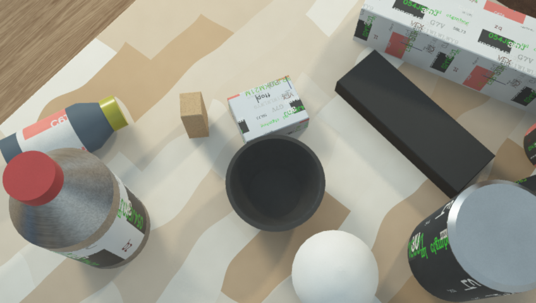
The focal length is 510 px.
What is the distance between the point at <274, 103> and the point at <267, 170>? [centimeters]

6.0 centimetres

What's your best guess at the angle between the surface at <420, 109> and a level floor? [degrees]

0°

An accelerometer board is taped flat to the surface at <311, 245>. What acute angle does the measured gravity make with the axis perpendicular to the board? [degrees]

56°

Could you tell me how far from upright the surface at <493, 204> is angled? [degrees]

90°

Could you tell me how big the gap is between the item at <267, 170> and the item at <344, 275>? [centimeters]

1.3 centimetres

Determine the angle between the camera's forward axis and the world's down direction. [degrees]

20°

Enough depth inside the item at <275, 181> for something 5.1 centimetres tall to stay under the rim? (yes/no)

no

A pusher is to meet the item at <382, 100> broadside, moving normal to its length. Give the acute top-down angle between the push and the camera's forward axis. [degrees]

48°

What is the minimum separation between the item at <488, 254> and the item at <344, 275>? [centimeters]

3.4 centimetres

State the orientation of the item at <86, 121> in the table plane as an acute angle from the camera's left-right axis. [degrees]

30°

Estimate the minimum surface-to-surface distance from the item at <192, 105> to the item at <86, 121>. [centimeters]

5.1 centimetres

